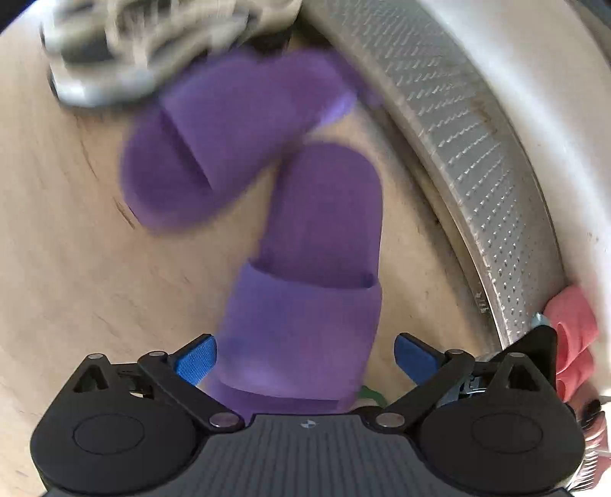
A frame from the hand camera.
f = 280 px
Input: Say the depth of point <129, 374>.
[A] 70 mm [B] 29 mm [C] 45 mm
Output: A
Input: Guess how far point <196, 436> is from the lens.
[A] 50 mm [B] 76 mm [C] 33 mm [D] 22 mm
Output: A
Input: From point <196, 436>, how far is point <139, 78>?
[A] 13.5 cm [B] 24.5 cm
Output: B
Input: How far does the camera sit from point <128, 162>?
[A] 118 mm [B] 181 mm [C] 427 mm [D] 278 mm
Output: B
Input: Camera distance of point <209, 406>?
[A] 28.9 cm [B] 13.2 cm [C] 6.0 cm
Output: C
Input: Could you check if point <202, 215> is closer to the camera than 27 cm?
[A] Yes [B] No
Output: A
